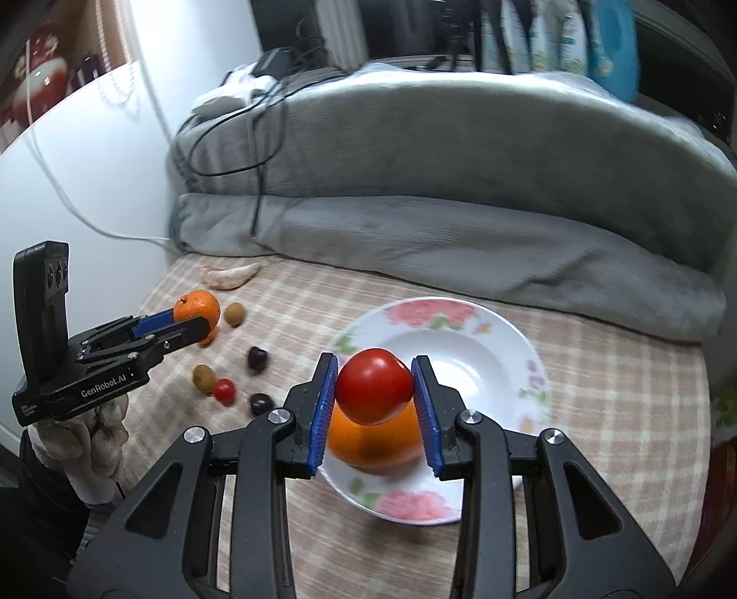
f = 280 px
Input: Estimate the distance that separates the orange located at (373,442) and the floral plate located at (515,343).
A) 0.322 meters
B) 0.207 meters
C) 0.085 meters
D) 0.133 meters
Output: D
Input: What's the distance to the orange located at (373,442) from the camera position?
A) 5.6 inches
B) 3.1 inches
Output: A
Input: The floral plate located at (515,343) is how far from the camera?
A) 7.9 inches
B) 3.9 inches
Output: A
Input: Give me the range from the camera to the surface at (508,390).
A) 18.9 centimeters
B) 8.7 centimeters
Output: A
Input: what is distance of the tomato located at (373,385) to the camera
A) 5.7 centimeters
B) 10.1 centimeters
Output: B
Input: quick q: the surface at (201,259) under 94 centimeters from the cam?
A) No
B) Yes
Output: B
